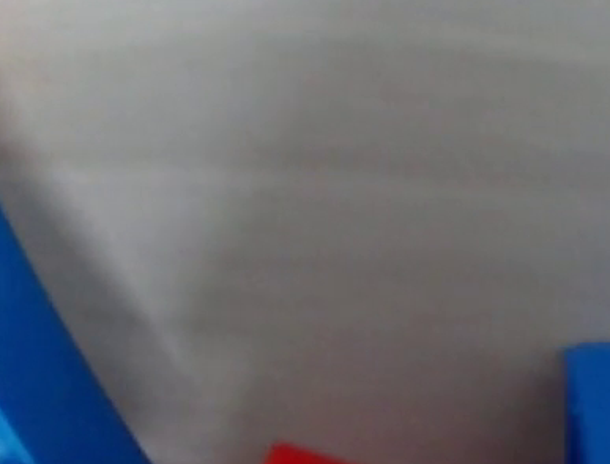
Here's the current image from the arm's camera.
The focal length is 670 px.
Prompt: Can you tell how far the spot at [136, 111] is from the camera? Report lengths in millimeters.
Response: 74 millimeters

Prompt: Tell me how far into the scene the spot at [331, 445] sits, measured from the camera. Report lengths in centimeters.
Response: 8.3 centimeters

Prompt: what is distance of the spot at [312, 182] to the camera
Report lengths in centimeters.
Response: 7.2 centimeters

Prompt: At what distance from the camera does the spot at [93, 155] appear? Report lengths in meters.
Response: 0.077 meters

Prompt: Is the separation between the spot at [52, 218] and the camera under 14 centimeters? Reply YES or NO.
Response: YES

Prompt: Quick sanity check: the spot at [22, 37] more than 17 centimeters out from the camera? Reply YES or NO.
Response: NO

